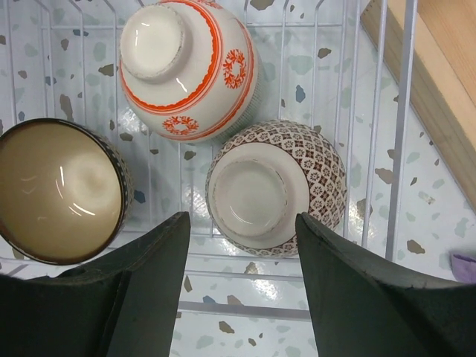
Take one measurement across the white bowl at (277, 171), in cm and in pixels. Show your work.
Real span ≈ 10.0 cm
Edges: (217, 227), (333, 148)
Apparent span = √((333 - 217)² + (227 - 148)²) = 140 px
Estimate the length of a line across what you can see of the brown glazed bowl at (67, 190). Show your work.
Real span ≈ 10.9 cm
Edges: (66, 121), (66, 264)
Apparent span = 264 - 121 = 143 px
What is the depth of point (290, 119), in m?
0.28
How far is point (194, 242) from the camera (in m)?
0.30
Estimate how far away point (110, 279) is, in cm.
6.7
